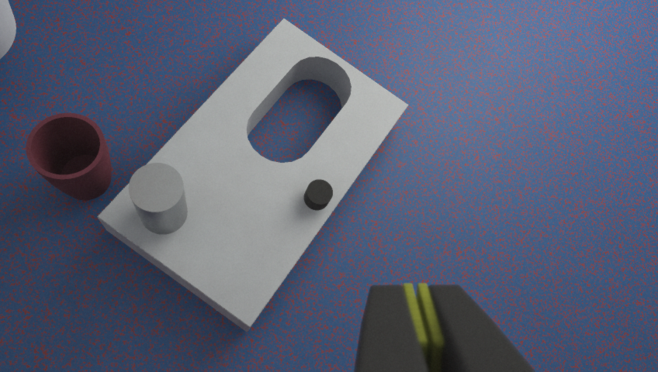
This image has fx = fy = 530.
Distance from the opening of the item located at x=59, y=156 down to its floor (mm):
51
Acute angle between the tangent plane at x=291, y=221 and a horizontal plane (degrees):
0
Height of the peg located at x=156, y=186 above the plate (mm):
50
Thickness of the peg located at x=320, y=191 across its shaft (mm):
19
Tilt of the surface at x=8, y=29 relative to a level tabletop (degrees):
84
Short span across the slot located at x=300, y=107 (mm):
51
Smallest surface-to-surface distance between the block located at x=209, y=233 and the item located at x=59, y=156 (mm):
15
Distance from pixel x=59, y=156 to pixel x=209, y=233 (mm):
120
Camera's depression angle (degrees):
67
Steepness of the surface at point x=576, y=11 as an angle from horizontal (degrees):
0
